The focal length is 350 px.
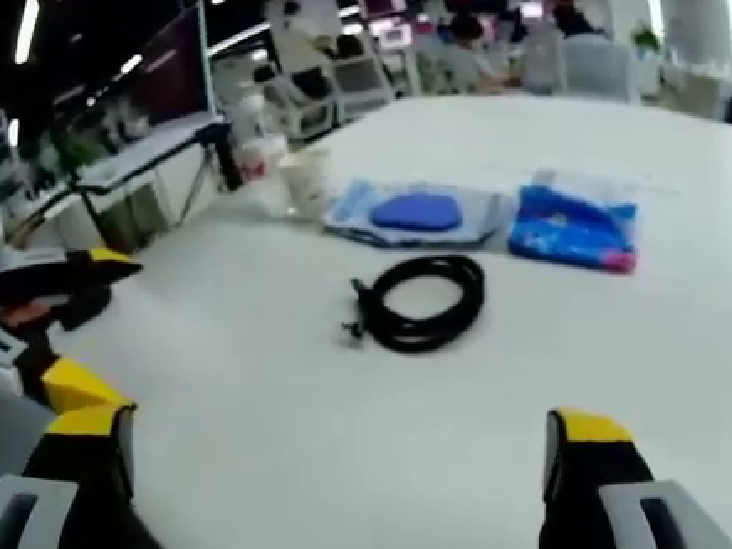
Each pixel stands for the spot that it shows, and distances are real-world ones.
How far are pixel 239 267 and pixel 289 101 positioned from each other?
8.953ft

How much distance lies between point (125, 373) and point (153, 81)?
710 millimetres

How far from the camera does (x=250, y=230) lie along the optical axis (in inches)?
19.19

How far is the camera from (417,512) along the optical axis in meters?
0.16

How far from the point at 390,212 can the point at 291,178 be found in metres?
0.13

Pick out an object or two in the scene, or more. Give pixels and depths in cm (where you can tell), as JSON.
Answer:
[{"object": "cable", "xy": [422, 304]}, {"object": "cup", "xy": [308, 178], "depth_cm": 42.1}]

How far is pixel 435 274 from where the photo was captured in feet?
1.07

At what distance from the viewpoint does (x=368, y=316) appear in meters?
0.28

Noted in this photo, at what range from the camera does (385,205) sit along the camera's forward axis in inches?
17.01

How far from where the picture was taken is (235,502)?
0.18m

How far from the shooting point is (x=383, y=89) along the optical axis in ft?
7.90

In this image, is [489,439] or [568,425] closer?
[568,425]

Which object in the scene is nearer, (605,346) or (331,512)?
(331,512)

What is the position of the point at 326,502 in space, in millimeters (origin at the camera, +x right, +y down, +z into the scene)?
(-20, 133, 175)

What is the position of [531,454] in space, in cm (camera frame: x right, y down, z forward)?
(9.8, 10.5, 17.4)

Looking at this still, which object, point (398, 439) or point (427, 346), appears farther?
point (427, 346)

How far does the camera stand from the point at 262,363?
27.7 centimetres

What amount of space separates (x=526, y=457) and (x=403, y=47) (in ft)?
11.87
